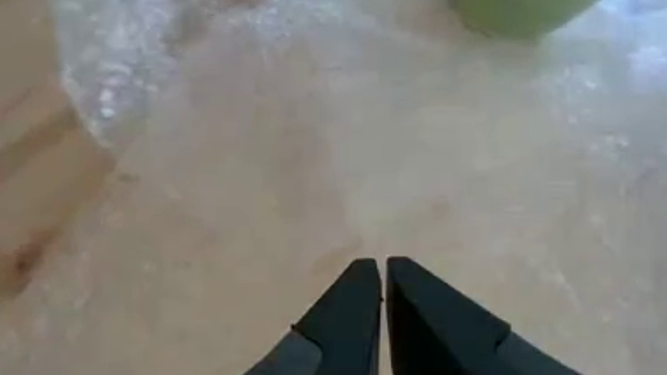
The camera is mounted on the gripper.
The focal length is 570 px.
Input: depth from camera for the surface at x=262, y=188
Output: The surface at x=262, y=188 sits about 20.3 centimetres away.
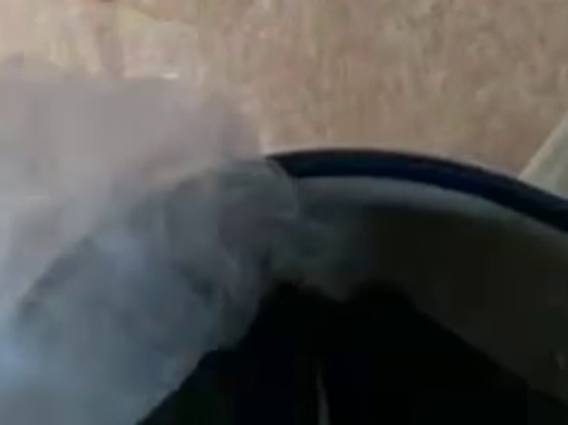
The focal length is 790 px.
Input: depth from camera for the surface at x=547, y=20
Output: The surface at x=547, y=20 sits about 15.6 centimetres away.
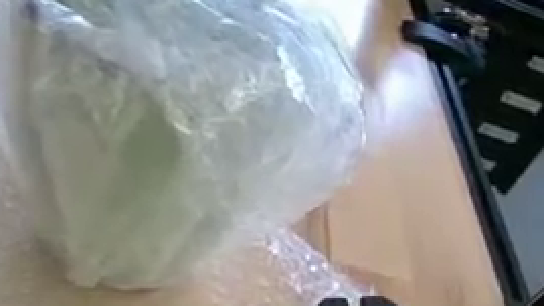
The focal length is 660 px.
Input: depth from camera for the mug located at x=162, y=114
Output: The mug located at x=162, y=114 sits about 17.5 centimetres away.
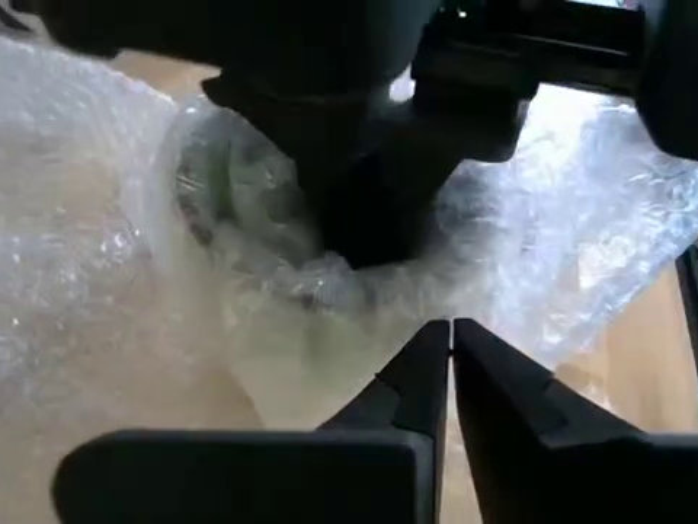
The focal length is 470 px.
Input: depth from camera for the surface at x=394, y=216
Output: The surface at x=394, y=216 sits about 13.7 centimetres away.
